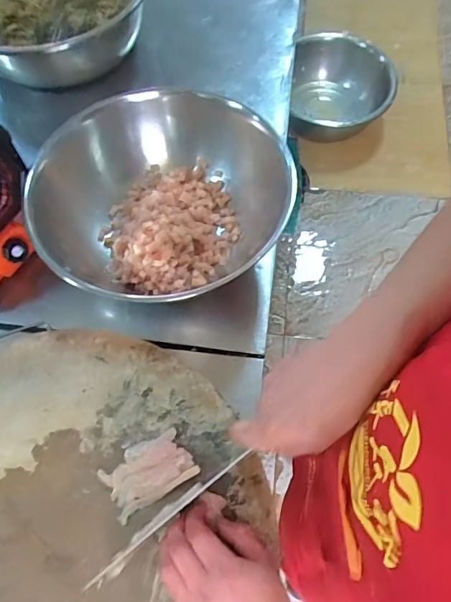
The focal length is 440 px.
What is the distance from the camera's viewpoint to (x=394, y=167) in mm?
1640

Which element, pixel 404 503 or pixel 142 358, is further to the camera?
pixel 142 358

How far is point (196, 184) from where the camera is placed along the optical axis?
27.56 inches

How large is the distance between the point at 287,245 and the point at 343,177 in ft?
1.238

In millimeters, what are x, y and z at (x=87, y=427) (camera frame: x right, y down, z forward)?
(-154, 141, 494)

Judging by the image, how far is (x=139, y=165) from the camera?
25.99 inches

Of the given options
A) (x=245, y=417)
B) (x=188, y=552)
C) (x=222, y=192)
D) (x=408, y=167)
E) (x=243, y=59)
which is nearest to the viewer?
(x=188, y=552)

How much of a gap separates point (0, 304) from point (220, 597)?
0.480 metres

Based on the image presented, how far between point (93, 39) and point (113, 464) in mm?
719

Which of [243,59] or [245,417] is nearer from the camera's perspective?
[245,417]

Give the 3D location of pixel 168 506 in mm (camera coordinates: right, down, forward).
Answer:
(-59, 211, 454)

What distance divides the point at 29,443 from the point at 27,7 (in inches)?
36.54

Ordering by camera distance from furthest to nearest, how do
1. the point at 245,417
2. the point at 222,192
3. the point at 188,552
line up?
the point at 222,192, the point at 245,417, the point at 188,552

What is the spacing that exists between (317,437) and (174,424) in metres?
0.184

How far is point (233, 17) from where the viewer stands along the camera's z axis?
3.055 feet

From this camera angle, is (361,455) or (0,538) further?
(0,538)

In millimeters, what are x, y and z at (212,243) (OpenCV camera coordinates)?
(-20, -85, 655)

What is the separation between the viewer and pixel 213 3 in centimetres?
95.8

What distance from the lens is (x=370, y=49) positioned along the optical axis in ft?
5.614

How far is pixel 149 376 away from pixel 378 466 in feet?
0.907

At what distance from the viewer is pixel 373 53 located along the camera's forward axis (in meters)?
1.715

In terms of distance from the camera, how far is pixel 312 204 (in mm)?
1657

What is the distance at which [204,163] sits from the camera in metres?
0.693
